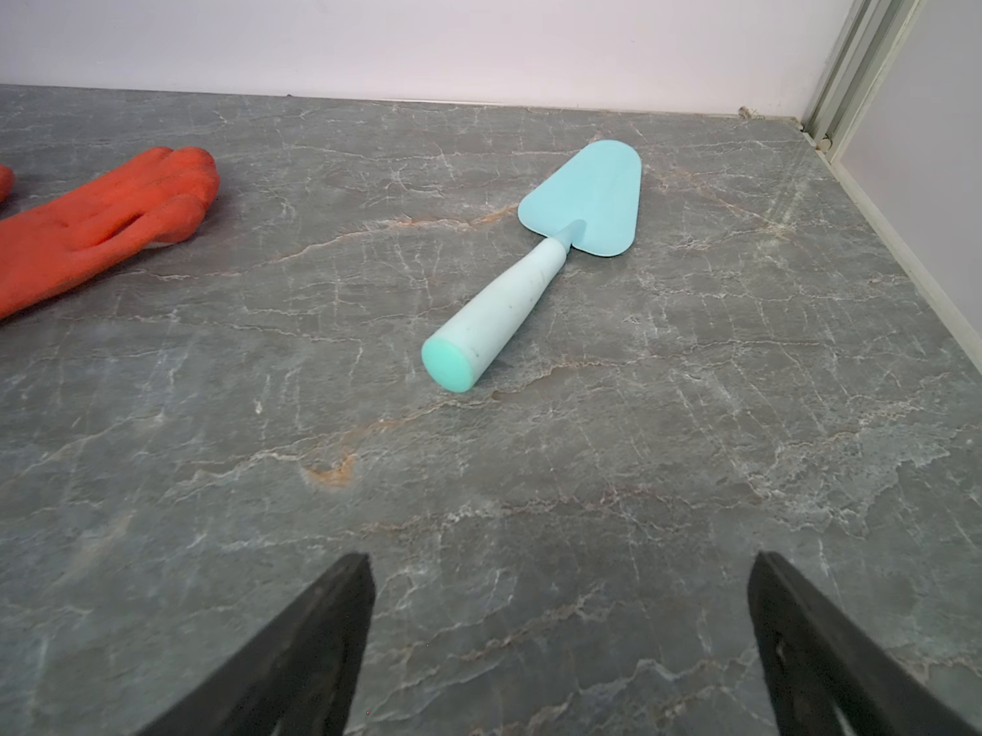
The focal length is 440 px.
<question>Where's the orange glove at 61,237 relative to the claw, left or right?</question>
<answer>left</answer>
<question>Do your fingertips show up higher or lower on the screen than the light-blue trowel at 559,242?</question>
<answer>lower</answer>
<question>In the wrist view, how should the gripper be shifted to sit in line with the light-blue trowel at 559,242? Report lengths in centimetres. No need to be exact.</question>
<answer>left by 0cm; up by 2cm</answer>
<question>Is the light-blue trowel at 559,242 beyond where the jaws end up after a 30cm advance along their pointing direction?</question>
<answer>no</answer>
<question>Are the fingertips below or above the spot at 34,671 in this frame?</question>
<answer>above</answer>
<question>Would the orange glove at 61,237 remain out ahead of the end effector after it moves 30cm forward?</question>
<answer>no</answer>
